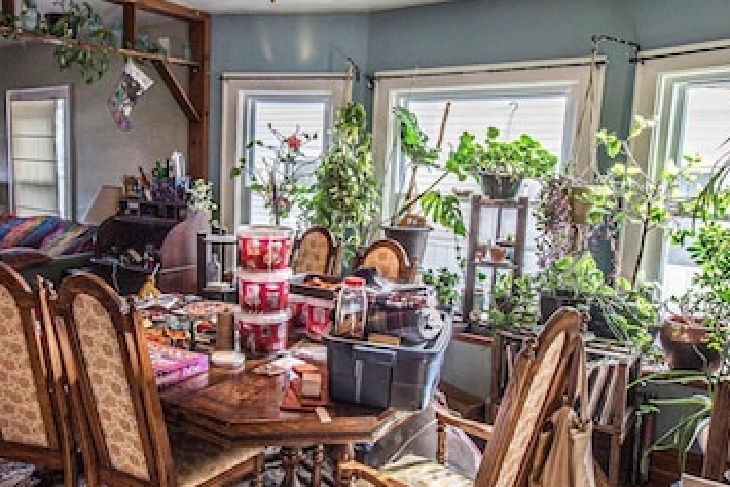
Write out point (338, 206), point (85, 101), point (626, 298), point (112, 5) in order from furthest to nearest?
point (85, 101)
point (112, 5)
point (338, 206)
point (626, 298)

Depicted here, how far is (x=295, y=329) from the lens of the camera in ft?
8.97

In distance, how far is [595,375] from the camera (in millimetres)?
2899

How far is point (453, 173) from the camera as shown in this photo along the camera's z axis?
399 centimetres

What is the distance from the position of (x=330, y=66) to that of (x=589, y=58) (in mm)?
1787

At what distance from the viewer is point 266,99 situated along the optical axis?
16.1 feet

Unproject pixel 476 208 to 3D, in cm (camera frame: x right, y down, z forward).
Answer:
(61, -19, 364)

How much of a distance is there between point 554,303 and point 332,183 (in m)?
1.61

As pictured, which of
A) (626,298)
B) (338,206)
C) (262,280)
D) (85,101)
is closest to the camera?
(262,280)

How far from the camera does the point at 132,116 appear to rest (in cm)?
541

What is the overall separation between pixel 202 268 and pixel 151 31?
2452mm

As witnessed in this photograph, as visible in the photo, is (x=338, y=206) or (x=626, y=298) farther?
(x=338, y=206)

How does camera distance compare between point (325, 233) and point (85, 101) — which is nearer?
point (325, 233)

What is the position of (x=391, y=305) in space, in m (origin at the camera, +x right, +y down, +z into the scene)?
(0.08, 0.20, 1.99)

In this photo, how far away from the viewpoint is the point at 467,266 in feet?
12.1

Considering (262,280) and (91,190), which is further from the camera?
(91,190)

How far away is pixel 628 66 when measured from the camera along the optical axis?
11.7 feet

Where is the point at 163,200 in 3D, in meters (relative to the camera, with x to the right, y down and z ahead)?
(-1.52, -0.32, 4.67)

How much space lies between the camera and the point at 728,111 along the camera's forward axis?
3245mm

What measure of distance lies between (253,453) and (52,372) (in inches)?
29.1

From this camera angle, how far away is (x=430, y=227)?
4.06 metres

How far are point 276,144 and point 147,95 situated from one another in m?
1.38

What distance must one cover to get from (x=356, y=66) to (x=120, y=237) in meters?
2.22
